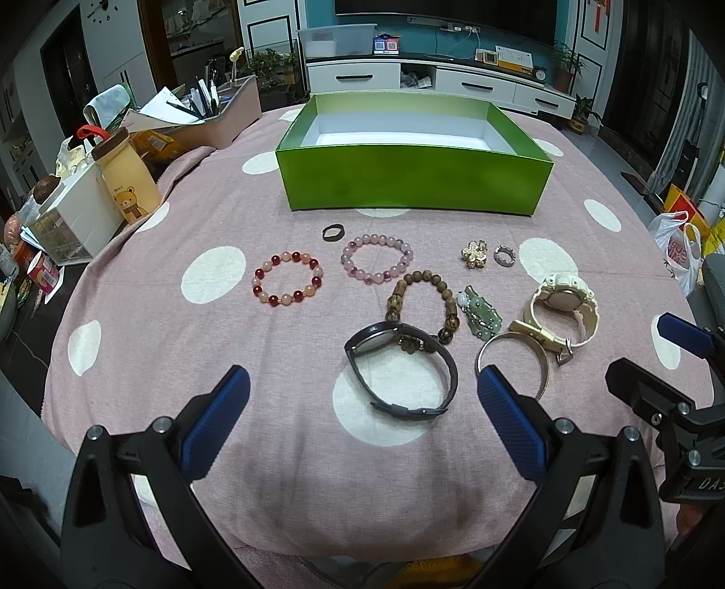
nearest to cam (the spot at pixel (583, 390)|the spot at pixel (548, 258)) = spot at pixel (583, 390)
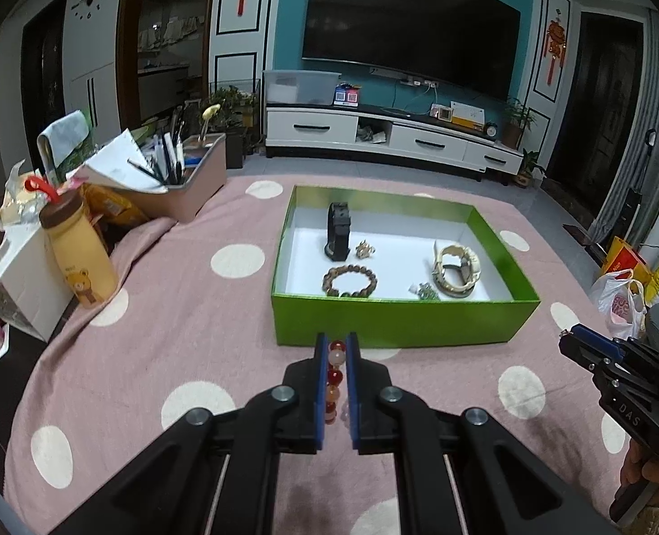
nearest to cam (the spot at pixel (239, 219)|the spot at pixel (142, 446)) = spot at pixel (142, 446)
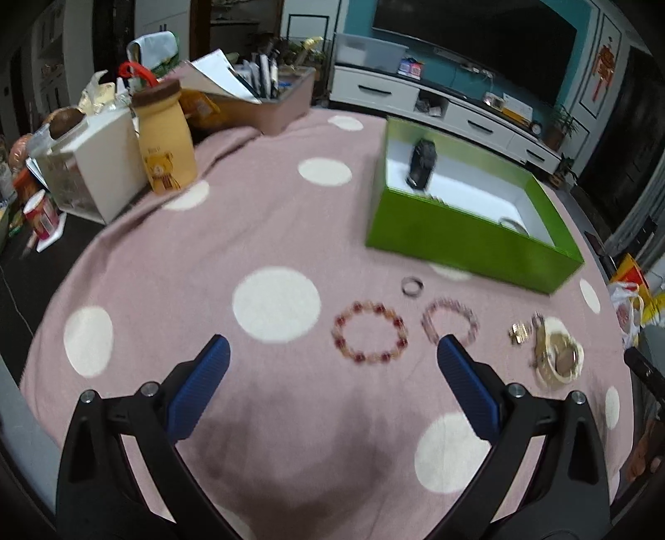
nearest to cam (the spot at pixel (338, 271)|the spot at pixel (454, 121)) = spot at pixel (338, 271)
